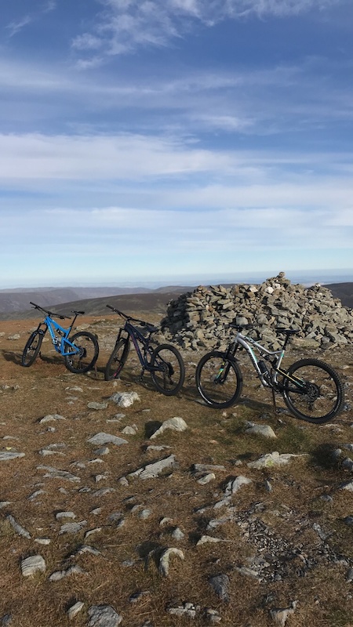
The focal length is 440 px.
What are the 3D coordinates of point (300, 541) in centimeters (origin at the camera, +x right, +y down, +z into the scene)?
(131, 243, 469)

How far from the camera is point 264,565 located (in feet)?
14.1

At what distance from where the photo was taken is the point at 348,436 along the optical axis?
25.7 feet

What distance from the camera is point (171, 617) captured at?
364 cm

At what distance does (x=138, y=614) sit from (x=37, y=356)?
10.7 m

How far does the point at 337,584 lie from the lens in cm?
400

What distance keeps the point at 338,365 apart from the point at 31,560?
11908 mm

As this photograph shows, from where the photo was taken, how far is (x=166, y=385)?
1080cm

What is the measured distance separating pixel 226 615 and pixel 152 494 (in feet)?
7.28

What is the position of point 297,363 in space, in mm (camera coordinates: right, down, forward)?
(2353, 967, 8562)

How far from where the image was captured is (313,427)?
27.1 feet

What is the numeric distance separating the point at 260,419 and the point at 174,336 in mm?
11637

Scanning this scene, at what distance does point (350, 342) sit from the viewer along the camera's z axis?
60.4ft

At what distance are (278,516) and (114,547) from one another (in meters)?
1.93

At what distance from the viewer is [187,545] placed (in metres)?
4.59

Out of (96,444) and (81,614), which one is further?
(96,444)

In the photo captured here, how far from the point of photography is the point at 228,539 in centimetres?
469

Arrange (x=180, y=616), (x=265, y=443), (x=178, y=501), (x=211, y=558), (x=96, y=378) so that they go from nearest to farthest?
(x=180, y=616) → (x=211, y=558) → (x=178, y=501) → (x=265, y=443) → (x=96, y=378)

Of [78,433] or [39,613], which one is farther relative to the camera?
[78,433]

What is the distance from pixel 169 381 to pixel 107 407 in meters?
1.80

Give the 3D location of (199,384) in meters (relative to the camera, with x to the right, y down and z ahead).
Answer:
(0.53, 1.61, 10.01)

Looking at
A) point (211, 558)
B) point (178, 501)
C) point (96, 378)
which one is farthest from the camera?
point (96, 378)
